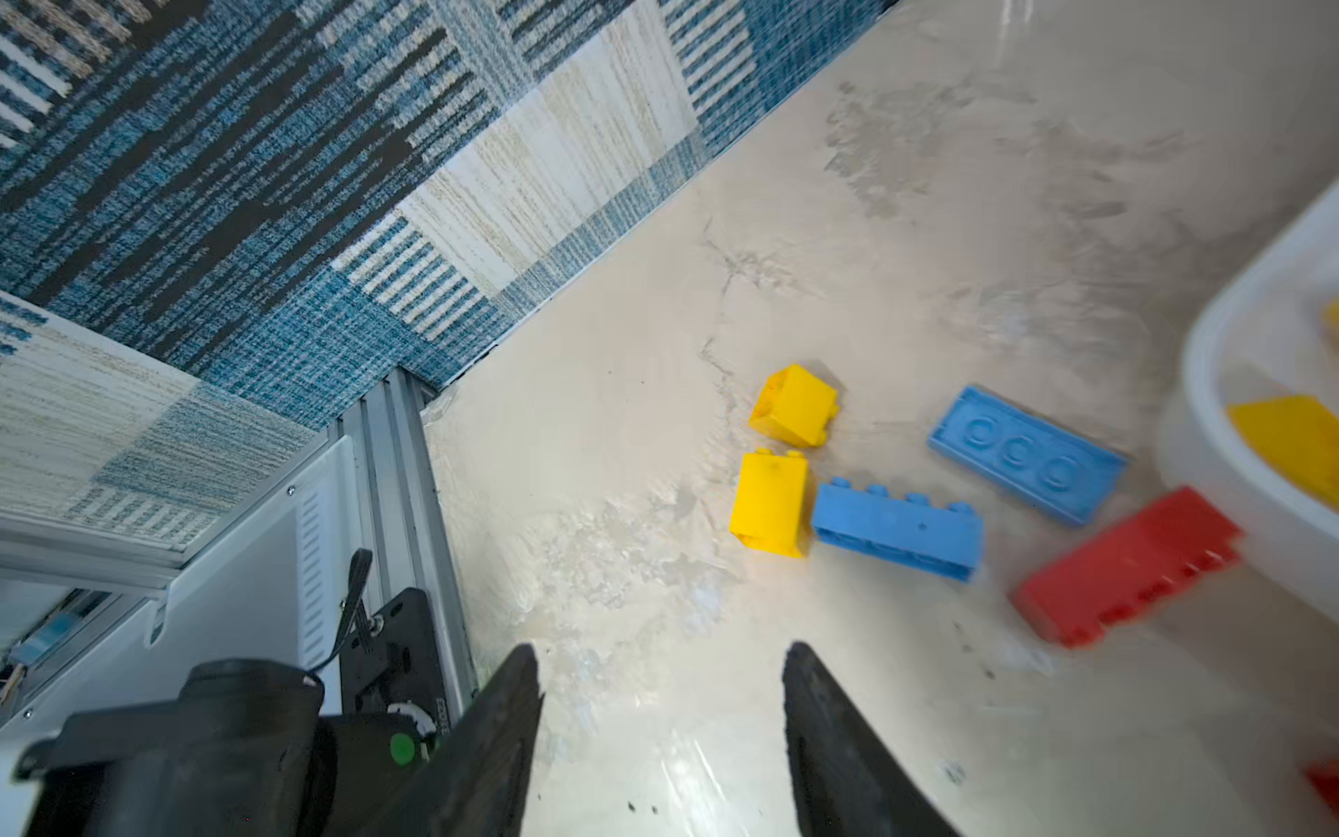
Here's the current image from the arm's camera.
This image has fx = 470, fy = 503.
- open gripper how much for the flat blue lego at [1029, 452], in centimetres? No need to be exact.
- around 3 cm
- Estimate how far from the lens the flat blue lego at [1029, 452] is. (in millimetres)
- around 207 mm
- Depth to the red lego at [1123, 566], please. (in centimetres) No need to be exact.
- around 16 cm
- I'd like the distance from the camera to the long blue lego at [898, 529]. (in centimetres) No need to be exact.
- around 20 cm
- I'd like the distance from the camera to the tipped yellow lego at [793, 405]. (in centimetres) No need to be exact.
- around 25 cm
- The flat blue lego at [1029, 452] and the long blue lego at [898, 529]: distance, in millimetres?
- around 70 mm
